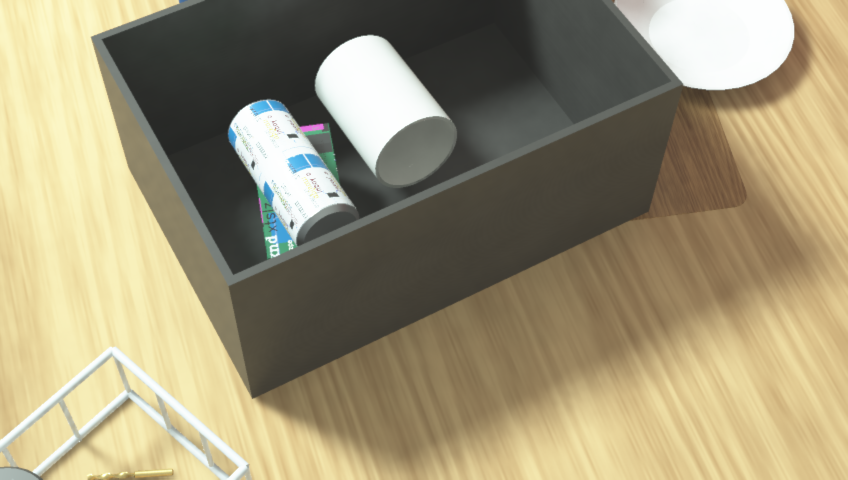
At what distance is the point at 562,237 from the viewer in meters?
1.095

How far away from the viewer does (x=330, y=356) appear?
3.437 feet

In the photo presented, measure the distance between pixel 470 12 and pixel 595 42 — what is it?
0.179 meters

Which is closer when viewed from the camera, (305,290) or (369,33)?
(305,290)

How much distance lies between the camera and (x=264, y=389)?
1034mm

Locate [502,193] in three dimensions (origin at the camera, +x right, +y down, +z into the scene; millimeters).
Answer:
(59, -35, 988)

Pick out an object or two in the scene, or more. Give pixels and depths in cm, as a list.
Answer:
- plate (715, 38): 125.1 cm

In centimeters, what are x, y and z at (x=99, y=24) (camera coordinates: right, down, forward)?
(-31.2, -20.7, 125.6)

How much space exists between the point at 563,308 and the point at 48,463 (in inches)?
16.81

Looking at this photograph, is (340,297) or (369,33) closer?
(340,297)

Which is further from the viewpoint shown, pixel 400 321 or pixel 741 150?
pixel 741 150

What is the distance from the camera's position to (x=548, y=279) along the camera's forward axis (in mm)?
1102

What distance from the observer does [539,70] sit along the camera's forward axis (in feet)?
3.972

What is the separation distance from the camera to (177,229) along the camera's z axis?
1022 mm

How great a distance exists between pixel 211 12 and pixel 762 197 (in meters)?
0.501

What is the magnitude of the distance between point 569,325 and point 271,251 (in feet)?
0.829

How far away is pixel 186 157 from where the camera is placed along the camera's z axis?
116.4cm

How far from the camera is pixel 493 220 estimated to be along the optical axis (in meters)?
1.013
